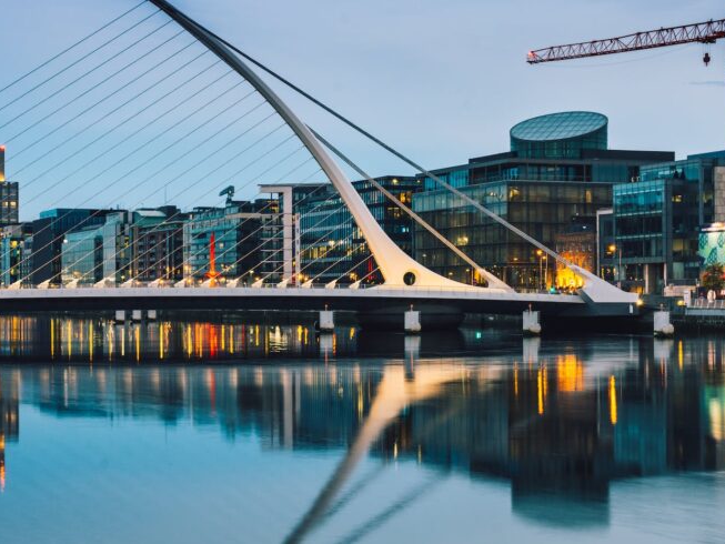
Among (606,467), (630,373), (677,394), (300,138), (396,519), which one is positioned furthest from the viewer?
(300,138)

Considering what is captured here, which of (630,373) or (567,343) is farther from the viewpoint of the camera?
(567,343)

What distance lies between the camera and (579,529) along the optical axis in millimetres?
20971

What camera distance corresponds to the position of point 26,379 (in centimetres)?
5351

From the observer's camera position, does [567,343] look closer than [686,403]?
No

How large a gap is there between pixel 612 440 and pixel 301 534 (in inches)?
479

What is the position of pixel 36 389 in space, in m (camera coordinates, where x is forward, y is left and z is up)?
(48.16, 12.28, -4.41)

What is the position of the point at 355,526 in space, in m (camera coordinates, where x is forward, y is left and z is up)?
(21.58, 0.11, -4.32)

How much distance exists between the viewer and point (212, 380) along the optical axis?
2031 inches

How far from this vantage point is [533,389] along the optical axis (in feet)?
147

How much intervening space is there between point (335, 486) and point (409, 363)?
114ft

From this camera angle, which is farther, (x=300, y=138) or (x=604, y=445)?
(x=300, y=138)

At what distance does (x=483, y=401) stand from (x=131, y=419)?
11018 millimetres

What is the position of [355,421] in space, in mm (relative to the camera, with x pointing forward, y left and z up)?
(35634, 185, -4177)

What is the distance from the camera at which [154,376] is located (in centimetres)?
5401

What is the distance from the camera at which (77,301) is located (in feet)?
247

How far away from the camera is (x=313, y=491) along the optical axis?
24.7 meters

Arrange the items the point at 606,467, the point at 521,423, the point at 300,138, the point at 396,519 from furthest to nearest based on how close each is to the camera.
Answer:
the point at 300,138
the point at 521,423
the point at 606,467
the point at 396,519

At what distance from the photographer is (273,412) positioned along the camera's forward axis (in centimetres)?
3855

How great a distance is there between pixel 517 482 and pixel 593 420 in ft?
33.7

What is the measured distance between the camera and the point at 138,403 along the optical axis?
137ft

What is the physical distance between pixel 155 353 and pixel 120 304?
13.7 ft

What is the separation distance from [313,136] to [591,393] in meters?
39.7
